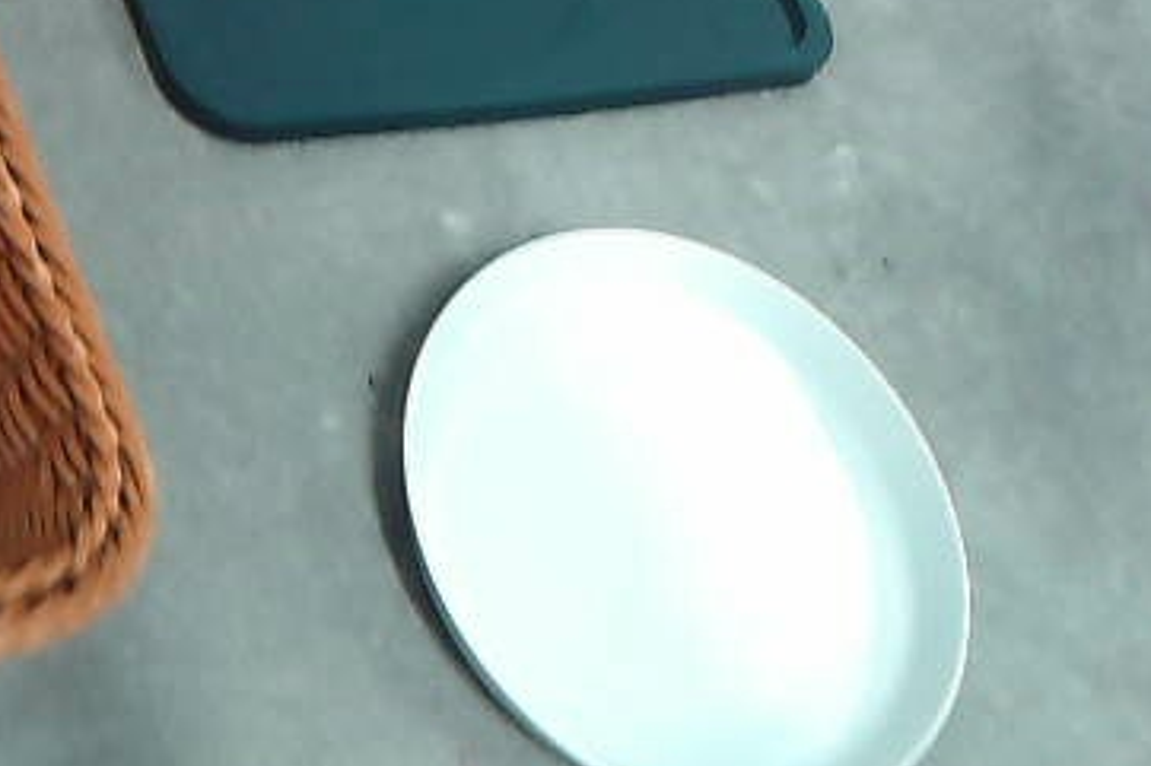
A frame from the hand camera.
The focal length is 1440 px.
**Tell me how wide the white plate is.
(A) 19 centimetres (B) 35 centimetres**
(A)

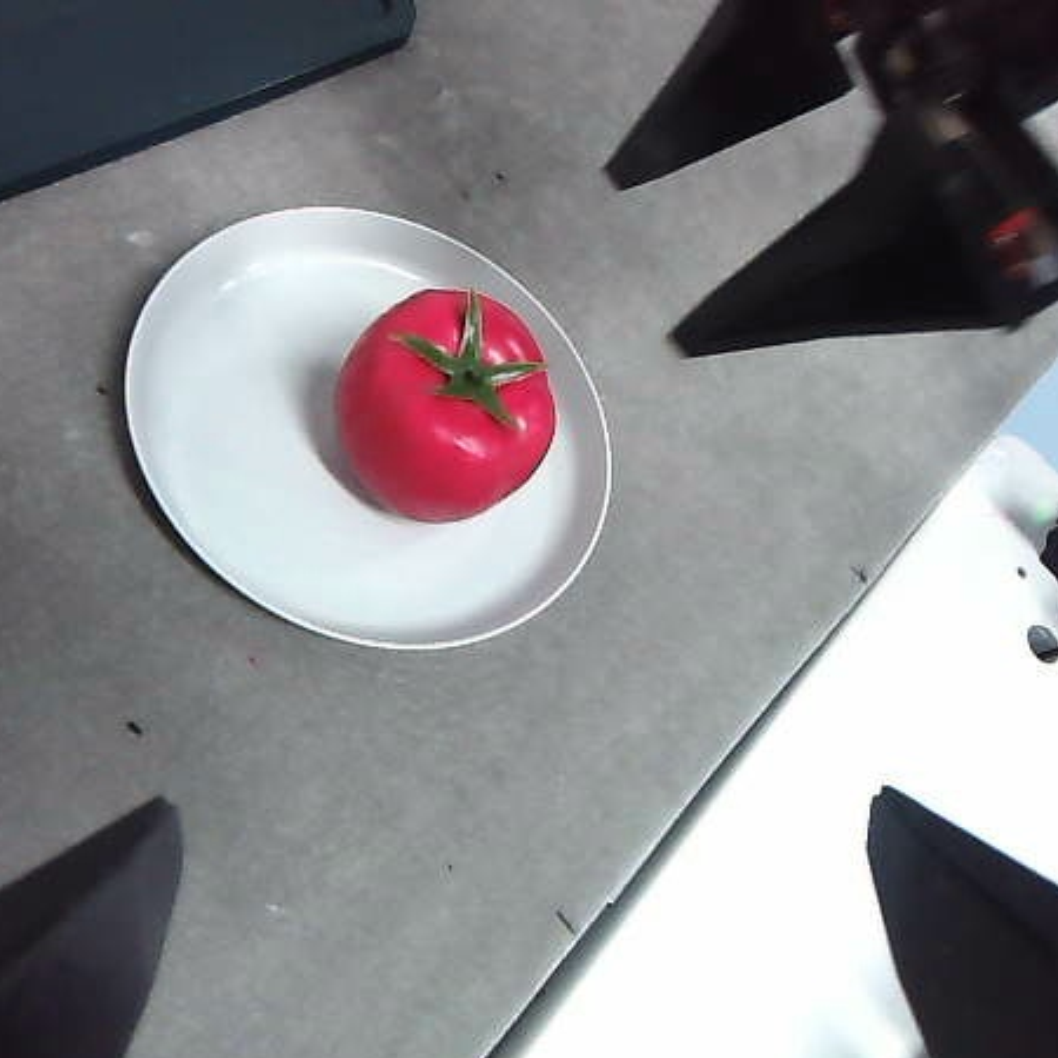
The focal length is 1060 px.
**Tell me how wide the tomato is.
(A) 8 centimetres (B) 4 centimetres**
(A)

